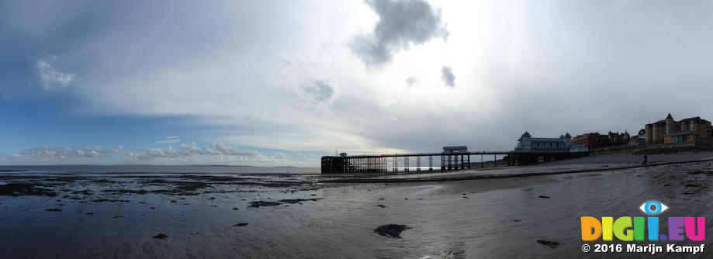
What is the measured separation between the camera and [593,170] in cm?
2506

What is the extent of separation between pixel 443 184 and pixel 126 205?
1774 centimetres

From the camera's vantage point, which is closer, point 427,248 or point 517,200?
point 427,248

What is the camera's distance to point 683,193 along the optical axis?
33.8 feet

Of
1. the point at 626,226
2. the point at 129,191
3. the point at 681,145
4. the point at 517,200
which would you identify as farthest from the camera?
the point at 681,145

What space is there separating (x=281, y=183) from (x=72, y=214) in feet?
59.2

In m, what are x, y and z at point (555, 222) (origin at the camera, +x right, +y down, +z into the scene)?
(5.10, 2.40, 7.43)

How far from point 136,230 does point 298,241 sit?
17.2 feet

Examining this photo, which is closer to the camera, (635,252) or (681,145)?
(635,252)

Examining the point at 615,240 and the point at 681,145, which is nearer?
the point at 615,240

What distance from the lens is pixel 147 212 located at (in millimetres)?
11695

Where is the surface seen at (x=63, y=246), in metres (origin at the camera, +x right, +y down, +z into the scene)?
(-6.96, 2.77, 6.86)

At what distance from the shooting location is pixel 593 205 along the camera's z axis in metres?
9.37

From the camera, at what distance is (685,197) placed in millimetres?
9508

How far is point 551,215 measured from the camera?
839 centimetres

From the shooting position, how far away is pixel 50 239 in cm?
756

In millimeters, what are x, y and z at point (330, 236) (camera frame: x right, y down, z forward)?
(-643, 2699, 7266)

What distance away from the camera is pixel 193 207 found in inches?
505

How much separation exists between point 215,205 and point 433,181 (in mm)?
16686

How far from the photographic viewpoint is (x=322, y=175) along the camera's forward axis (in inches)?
2083

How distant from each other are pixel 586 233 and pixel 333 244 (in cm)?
561

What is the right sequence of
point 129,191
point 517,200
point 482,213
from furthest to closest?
point 129,191 → point 517,200 → point 482,213

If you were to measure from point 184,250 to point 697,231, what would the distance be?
1075 cm
